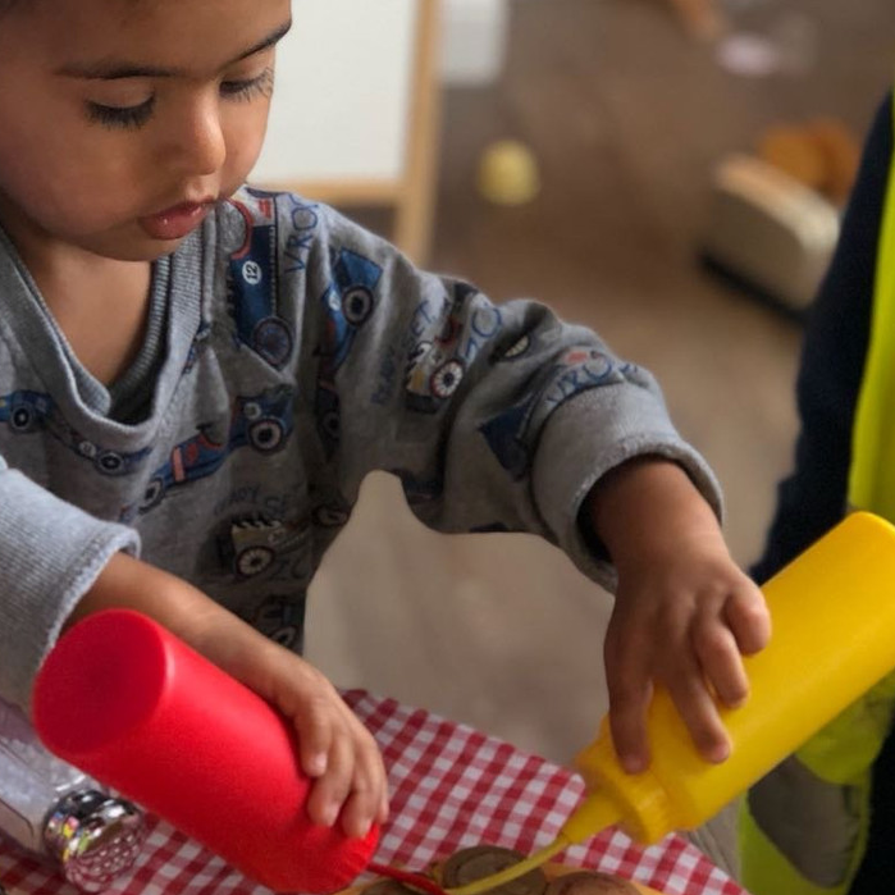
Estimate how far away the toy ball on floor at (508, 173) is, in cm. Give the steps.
Edges: (507, 139), (507, 207)
Real size ≈ 10.3 cm
Apparent size = 207 − 139 = 68 px
Focal length ≈ 1910 px
Distance = focal length × real size ÷ apparent size = 1910 × 10.3 ÷ 68 = 289.3 cm
